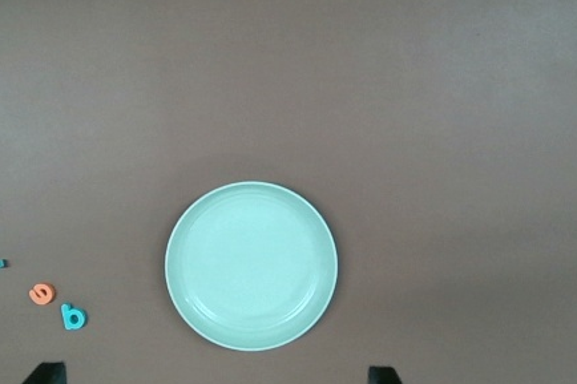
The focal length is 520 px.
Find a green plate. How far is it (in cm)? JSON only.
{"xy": [250, 267], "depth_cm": 61.5}
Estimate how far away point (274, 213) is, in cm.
61.0
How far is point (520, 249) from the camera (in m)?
0.617
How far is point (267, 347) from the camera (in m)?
0.601
